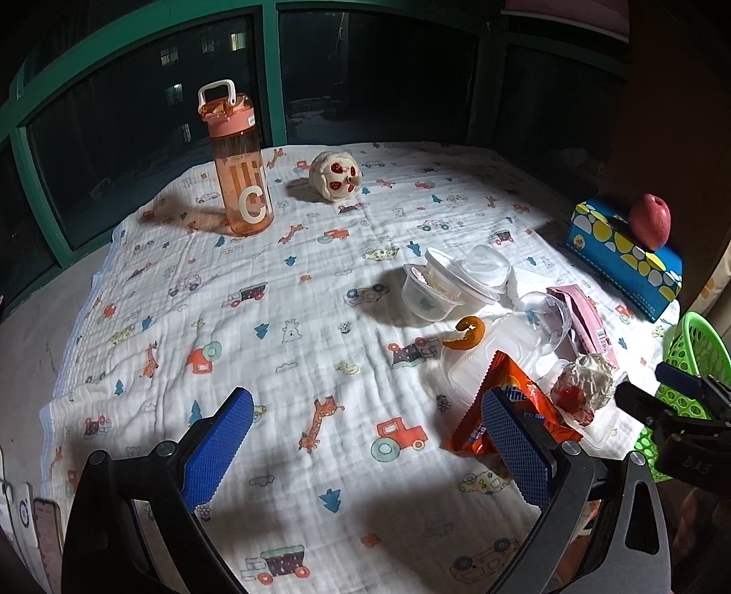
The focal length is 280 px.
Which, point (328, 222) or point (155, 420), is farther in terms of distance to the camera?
point (328, 222)

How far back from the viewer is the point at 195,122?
40.8 centimetres

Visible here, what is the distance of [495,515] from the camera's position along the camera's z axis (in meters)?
0.15

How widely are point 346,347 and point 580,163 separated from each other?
735 millimetres

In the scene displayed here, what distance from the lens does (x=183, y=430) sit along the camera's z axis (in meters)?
0.20

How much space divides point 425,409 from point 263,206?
34.4cm

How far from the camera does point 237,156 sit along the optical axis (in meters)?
0.31

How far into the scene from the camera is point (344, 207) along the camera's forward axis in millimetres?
443

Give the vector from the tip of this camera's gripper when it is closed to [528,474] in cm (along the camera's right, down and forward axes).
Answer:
(5.1, 1.6, -6.5)

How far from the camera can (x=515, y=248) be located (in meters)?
0.38

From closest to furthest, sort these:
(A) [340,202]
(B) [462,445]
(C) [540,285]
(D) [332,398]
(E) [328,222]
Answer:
(B) [462,445] → (D) [332,398] → (C) [540,285] → (E) [328,222] → (A) [340,202]

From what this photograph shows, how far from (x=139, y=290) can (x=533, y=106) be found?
3.265 ft

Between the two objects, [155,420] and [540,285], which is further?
[540,285]

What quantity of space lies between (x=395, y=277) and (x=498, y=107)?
0.77m

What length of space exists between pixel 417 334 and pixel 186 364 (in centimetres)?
24.0

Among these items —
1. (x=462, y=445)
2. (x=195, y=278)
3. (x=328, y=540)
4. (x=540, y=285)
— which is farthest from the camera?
(x=195, y=278)

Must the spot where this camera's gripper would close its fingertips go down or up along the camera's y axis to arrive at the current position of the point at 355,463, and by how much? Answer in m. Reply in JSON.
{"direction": "down", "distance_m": 0.081}

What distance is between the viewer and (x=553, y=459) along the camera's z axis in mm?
60

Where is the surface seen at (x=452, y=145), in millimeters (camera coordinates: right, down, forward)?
(251, -473, 677)

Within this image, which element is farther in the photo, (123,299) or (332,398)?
(123,299)

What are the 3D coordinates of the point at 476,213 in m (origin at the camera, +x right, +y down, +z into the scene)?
(0.194, -0.170, 0.442)

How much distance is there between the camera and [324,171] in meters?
0.41

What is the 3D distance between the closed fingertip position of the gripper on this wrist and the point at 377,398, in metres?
0.11

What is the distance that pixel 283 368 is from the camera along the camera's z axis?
0.25 m

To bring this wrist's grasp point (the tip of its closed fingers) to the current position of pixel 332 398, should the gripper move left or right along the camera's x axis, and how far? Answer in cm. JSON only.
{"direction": "left", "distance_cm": 2.7}

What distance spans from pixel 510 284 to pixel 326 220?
0.913 feet

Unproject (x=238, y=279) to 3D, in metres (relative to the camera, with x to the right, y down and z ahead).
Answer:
(-0.159, -0.040, 0.328)
